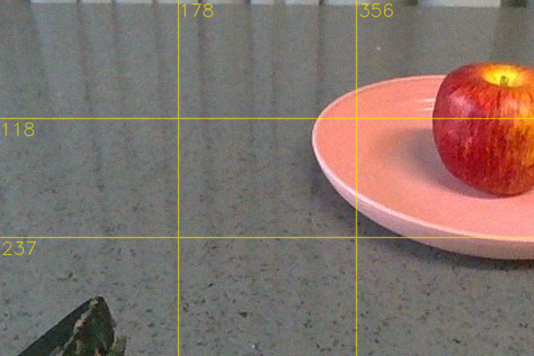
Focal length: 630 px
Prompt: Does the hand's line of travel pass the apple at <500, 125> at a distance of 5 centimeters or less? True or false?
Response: False.

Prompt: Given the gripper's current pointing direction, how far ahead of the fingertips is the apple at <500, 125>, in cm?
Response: Approx. 20.3 centimeters.

